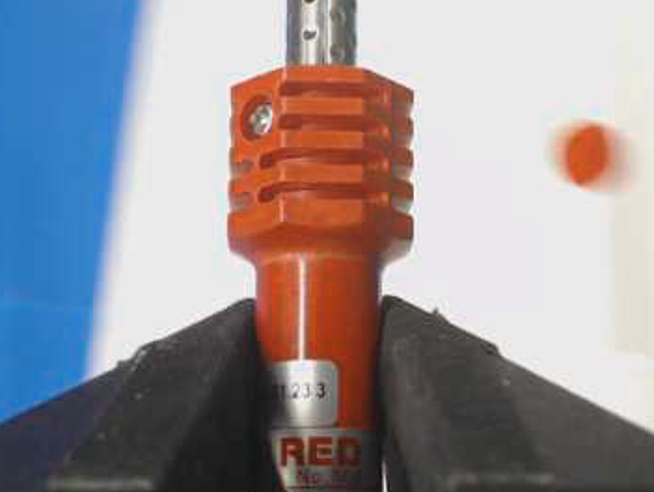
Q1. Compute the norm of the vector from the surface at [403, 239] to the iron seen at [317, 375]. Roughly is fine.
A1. About 2 centimetres.

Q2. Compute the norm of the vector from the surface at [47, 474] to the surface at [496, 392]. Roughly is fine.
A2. About 4 centimetres.

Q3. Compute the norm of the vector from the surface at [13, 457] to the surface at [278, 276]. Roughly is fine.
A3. About 7 centimetres.

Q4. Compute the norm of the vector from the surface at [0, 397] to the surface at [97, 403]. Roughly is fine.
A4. About 20 centimetres.

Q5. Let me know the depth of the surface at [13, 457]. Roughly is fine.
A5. It's 9 centimetres away.

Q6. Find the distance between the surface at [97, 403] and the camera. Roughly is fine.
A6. The camera is 10 centimetres from the surface at [97, 403].

